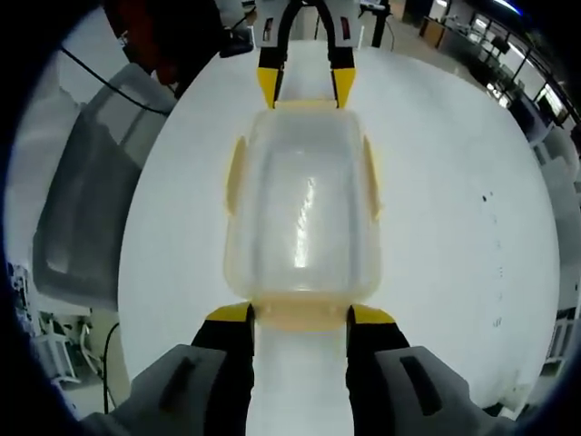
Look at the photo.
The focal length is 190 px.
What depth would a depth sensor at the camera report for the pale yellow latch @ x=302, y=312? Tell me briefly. About 4.6 in.
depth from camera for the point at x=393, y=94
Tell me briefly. Estimated at 10.7 in.
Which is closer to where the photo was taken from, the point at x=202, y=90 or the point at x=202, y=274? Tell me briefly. The point at x=202, y=274 is the nearer one.
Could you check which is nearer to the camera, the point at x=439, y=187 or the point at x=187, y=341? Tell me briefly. The point at x=187, y=341 is closest.
